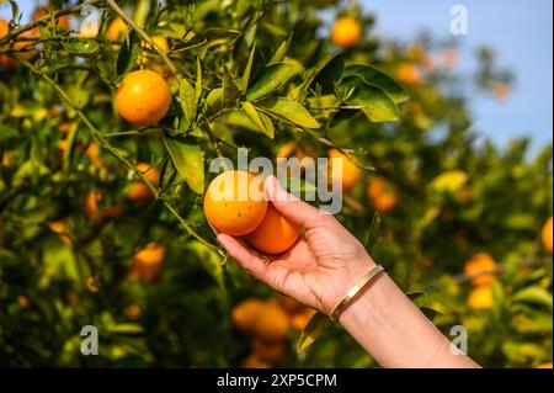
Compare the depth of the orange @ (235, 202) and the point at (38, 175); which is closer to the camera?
the orange @ (235, 202)
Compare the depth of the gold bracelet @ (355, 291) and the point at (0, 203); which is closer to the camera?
the gold bracelet @ (355, 291)
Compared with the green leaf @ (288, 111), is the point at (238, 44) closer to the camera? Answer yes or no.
no
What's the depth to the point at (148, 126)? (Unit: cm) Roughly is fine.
119 cm
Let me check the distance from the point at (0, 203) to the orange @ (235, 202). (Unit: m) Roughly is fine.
0.45 m
